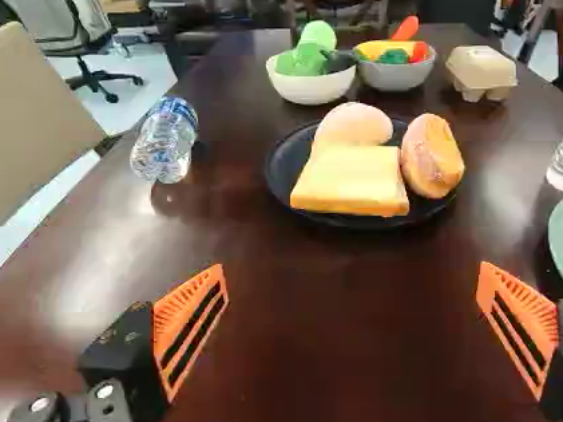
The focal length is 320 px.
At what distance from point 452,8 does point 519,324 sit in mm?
3478

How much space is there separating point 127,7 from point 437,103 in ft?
12.64

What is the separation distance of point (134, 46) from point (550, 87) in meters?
4.40

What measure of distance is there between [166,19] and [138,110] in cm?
65.8

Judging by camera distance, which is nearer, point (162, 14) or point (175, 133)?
point (175, 133)

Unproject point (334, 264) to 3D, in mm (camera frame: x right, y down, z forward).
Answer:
(51, 51, 300)

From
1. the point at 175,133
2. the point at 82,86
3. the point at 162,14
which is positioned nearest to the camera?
the point at 175,133

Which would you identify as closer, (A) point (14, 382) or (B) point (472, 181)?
(A) point (14, 382)

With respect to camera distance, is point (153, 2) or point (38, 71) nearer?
point (38, 71)

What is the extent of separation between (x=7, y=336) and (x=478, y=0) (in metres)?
3.62

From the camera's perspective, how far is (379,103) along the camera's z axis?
1.828 ft

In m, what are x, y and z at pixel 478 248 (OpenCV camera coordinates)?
(0.193, 0.038, 0.283)

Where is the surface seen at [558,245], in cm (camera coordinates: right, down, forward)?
(25.6, 3.4, 25.1)

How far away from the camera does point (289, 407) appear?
0.22 meters

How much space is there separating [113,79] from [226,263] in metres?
3.08

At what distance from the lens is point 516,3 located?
3.02 metres

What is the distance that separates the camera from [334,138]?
0.41m

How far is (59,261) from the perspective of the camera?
359mm

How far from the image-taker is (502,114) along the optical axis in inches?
18.69

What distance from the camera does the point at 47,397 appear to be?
12.5 cm

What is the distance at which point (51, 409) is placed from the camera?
122 millimetres

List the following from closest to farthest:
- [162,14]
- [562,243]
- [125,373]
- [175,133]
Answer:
[125,373], [562,243], [175,133], [162,14]

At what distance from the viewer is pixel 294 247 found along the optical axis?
1.065 ft
